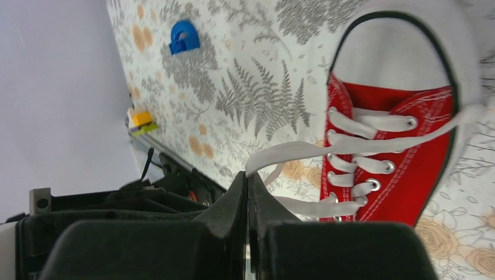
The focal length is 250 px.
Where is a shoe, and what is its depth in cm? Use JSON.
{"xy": [406, 106], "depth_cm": 14.7}
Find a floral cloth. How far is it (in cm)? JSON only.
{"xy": [232, 95], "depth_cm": 32.6}
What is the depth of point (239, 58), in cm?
29.1
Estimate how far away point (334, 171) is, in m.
0.186
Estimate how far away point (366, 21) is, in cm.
14.1
